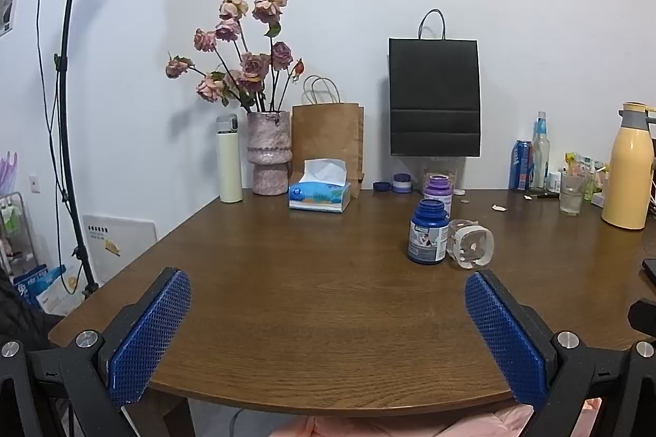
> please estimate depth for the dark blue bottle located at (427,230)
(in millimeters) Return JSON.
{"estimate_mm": 486}
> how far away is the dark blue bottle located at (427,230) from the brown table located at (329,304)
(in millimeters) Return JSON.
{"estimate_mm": 196}
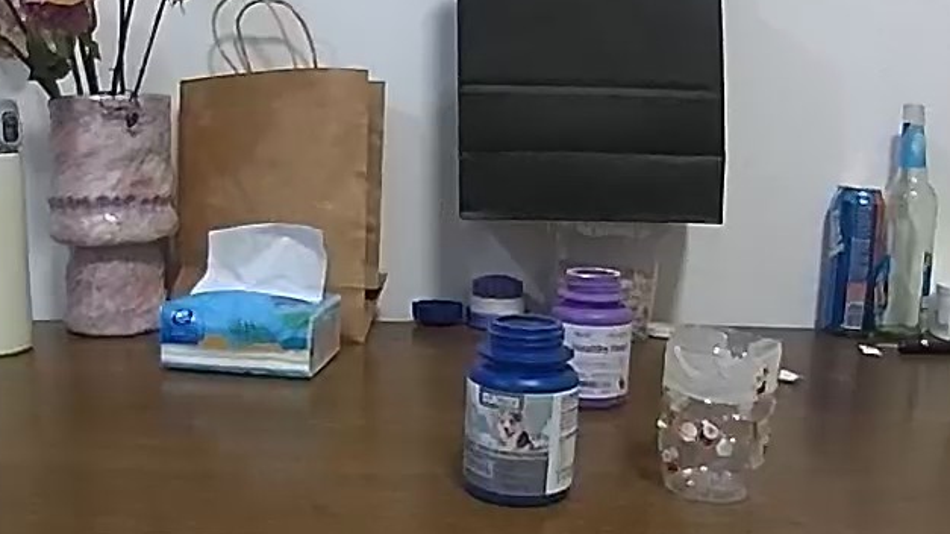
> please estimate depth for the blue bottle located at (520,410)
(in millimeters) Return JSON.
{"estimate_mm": 490}
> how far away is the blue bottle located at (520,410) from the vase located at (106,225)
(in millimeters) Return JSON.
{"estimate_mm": 514}
